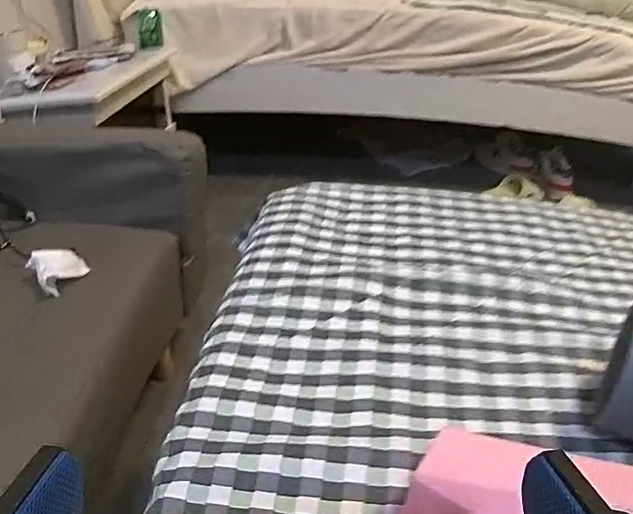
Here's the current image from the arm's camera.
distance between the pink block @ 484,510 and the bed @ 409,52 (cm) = 141.0
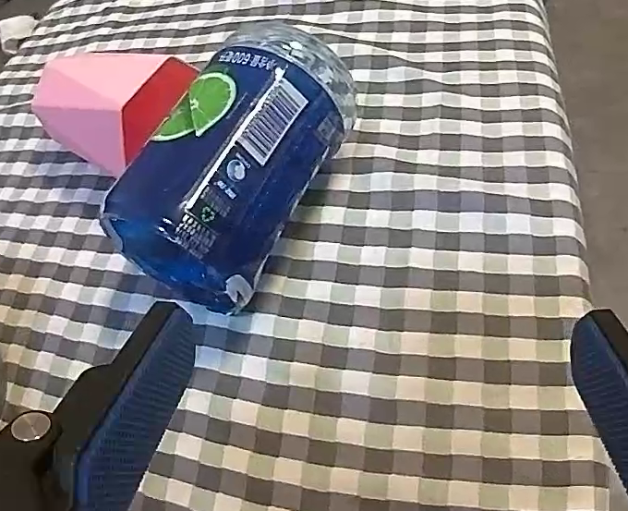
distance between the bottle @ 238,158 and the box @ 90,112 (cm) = 9.3
